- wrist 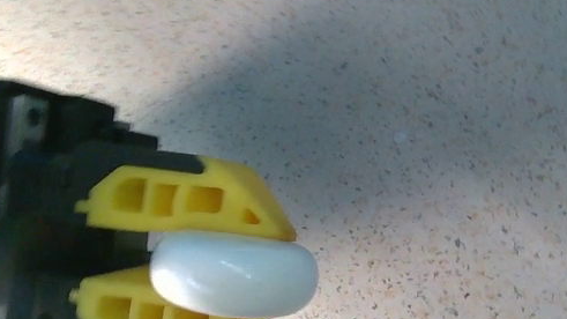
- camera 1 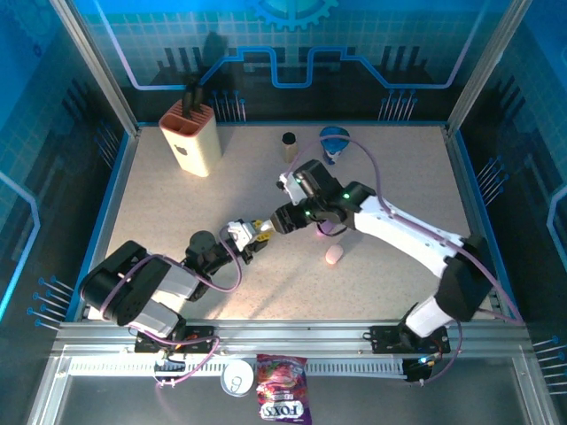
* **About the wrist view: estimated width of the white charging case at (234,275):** 22 mm.
